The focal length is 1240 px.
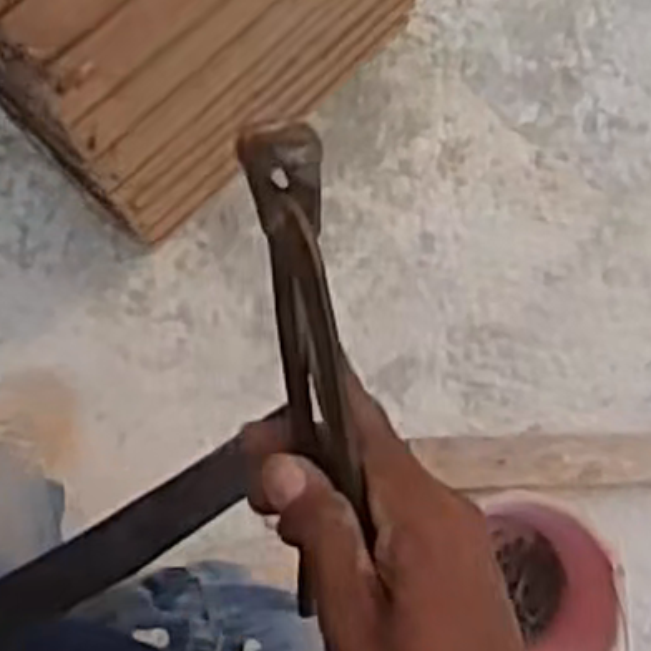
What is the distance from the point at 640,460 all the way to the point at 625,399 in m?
0.080

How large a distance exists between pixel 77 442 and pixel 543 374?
21.43 inches

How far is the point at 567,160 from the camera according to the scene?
58.32 inches

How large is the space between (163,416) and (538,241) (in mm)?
486

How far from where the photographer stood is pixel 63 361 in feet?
4.660

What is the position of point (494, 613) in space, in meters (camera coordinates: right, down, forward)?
(0.062, 0.107, 0.447)

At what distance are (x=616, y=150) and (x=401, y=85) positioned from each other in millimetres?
273

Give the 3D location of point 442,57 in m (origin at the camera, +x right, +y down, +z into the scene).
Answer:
(0.139, -0.313, 1.476)

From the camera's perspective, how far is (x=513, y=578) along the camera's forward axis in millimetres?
1404

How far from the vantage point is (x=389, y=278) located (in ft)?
4.766

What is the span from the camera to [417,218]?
57.68 inches

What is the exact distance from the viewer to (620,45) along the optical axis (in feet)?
4.924

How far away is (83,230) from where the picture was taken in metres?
1.427

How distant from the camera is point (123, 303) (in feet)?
4.720

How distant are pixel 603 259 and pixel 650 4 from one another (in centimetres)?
31.4

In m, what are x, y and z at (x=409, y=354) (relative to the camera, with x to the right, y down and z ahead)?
(0.099, 0.035, 1.453)

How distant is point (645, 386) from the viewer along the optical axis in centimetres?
148.1
